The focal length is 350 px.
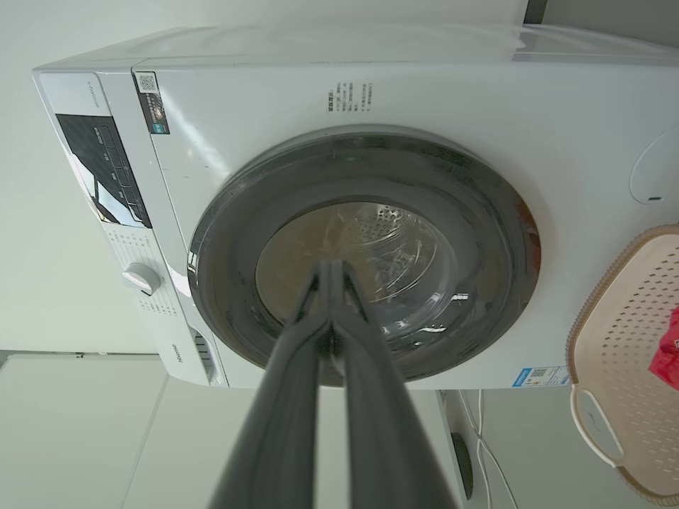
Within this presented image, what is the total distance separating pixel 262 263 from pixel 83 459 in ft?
4.312

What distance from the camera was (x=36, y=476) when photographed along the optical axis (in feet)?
3.796

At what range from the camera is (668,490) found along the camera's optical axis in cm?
39.3

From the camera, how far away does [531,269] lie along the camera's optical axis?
479 mm

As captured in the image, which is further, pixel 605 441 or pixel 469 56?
pixel 605 441

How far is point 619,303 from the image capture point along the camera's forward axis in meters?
0.503

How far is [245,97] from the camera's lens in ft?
1.202

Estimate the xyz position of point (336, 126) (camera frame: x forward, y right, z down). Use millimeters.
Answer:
(388, -5, -143)

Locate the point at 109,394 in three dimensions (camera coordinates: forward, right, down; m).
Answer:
(1.417, -0.972, 0.591)

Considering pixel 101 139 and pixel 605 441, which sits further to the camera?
pixel 605 441

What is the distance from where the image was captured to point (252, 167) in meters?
0.368

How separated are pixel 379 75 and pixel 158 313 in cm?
50.5

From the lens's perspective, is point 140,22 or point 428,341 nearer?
point 428,341

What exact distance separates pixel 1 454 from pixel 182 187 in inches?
61.82

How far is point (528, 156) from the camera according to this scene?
16.54 inches

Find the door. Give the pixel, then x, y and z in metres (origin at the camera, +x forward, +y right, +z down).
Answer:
[365, 261], at (0.570, 0.040, 0.010)

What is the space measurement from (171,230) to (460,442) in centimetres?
142.5

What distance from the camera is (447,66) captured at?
1.171ft
